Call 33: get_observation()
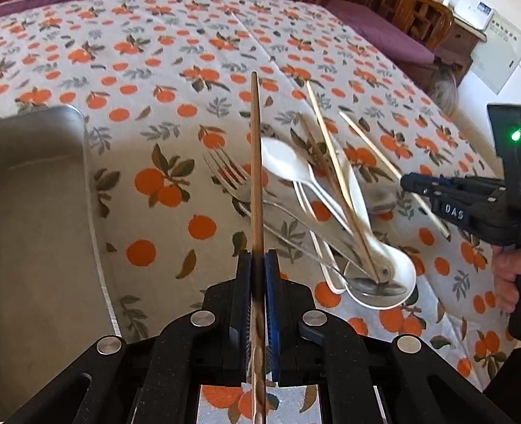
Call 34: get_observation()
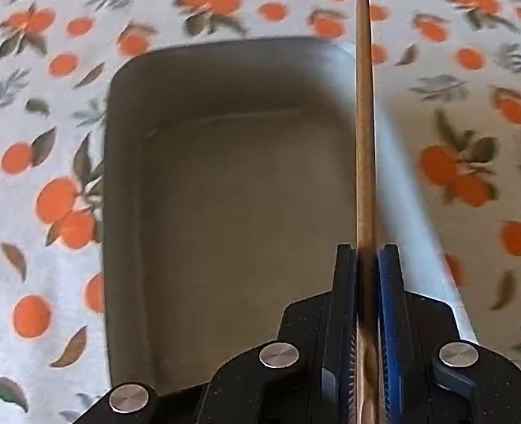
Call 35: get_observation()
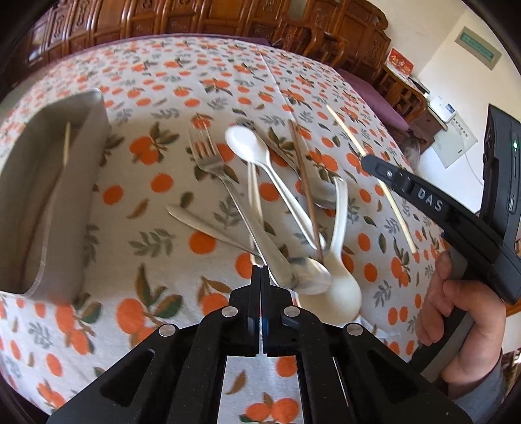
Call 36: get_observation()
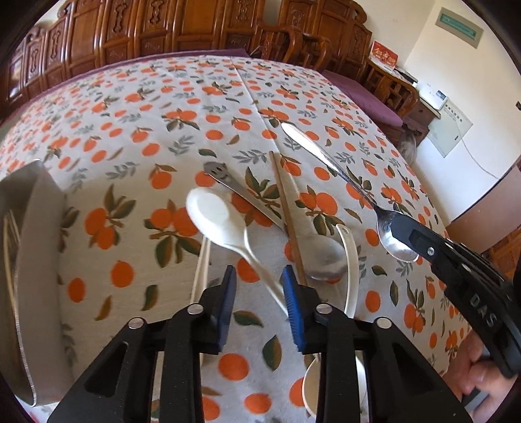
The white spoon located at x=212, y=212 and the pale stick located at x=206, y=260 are 1.5 in apart.
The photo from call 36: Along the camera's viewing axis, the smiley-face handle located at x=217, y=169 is 7.4 in out.
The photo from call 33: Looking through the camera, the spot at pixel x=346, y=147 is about 12.5 in away.
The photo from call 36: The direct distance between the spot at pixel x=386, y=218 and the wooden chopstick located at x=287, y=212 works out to 3.4 in.
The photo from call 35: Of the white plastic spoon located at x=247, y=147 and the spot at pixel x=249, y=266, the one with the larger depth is the white plastic spoon located at x=247, y=147.
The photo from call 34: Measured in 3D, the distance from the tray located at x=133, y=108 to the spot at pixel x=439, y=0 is 9.8 in.
